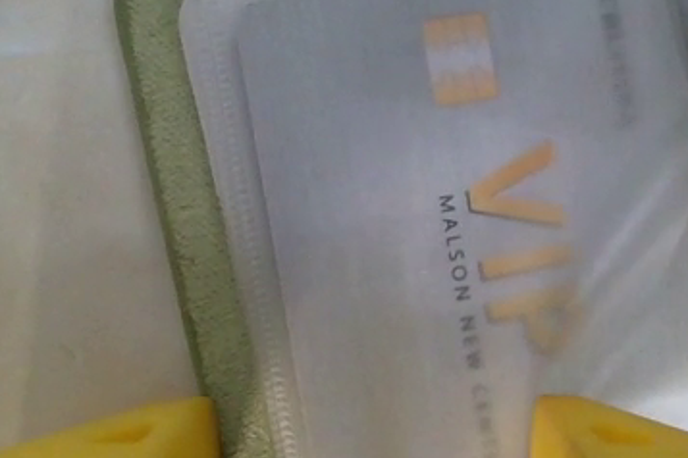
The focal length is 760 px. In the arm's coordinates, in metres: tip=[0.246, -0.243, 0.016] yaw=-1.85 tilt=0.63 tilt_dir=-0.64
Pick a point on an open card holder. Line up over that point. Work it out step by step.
Open card holder: at (212, 266)
Going straight down, the gripper lands at: (368, 429)
Error right in the picture ≈ -0.019 m
Error up in the picture ≈ 0.020 m
Picture right, in the arm's axes = (cos(yaw), sin(yaw)) = (cos(-1.85), sin(-1.85)) = (-0.276, -0.961)
Picture up, in the arm's axes = (-sin(yaw), cos(yaw)) = (0.961, -0.276)
Move = error right · picture right + error up · picture up = -0.019 · (-0.276, -0.961) + 0.020 · (0.961, -0.276) = (0.024, 0.013) m
Goal = tip + move = (0.246, -0.243) + (0.024, 0.013) = (0.270, -0.230) m
Distance to move = √(0.024² + 0.013²) = 0.027 m
Lined up to begin with (within 0.02 m)? 0.027 ≥ 0.02, so no
